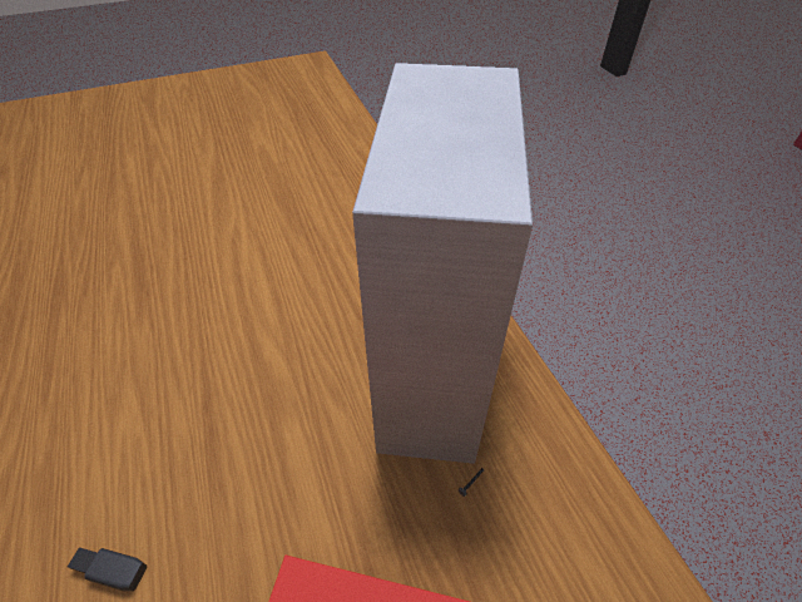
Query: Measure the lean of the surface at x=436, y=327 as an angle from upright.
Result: About 0 deg
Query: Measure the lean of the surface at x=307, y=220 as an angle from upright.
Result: About 90 deg
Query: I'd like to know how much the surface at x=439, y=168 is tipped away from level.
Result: About 0 deg
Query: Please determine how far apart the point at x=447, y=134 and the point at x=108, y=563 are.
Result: About 36 cm
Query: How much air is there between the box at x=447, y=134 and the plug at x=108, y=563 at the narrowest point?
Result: About 18 cm
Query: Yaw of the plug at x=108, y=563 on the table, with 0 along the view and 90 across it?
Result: About 76 deg
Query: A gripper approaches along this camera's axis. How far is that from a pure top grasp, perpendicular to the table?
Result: About 42 deg
